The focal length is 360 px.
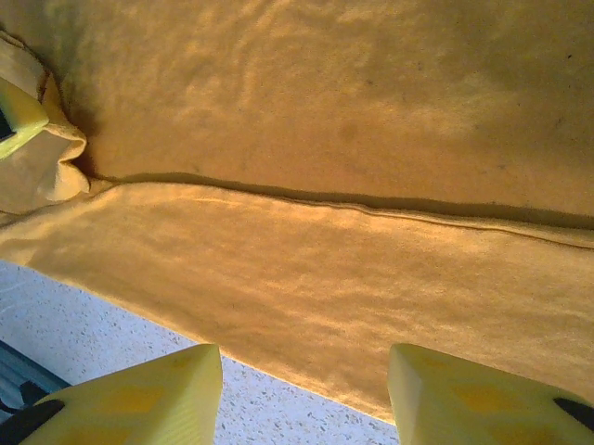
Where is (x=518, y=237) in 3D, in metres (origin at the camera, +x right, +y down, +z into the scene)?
(0.087, 0.005, 0.143)

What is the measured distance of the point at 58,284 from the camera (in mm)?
363

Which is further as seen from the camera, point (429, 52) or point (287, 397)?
point (287, 397)

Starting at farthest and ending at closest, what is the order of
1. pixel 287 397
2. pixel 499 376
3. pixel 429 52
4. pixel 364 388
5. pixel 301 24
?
pixel 287 397 → pixel 364 388 → pixel 301 24 → pixel 429 52 → pixel 499 376

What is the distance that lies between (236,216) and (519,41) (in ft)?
0.504

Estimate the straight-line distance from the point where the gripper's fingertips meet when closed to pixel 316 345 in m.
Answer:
0.121

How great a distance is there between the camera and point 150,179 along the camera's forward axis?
0.236 metres

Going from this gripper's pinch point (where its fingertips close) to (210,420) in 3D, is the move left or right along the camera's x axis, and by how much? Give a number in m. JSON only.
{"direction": "left", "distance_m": 0.022}

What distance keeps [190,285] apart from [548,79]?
0.730ft

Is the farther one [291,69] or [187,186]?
[187,186]

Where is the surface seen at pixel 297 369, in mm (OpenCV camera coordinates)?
(-1, 88, 223)

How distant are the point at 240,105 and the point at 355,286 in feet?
0.366

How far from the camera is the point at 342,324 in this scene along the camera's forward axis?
7.76 inches

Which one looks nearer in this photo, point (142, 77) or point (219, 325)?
point (142, 77)

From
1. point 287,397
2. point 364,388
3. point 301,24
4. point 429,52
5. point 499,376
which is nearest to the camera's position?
point 499,376

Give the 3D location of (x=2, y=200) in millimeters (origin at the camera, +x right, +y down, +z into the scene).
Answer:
(-289, -25, 350)

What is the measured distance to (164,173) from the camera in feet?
0.750

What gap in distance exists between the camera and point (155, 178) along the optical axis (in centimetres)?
23.4

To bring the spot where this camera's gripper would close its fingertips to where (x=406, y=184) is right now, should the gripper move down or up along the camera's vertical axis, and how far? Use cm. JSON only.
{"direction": "up", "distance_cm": 5.3}

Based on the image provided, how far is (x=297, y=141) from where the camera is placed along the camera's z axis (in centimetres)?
17.8

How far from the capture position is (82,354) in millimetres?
381

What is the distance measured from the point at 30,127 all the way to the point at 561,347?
0.282m

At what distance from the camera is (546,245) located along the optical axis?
0.454ft

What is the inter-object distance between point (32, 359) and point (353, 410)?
1.499 feet

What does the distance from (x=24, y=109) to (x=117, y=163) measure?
0.060m

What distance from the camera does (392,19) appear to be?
0.143m

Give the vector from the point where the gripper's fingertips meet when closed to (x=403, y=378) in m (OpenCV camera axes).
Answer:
(0.022, -0.001, -0.013)
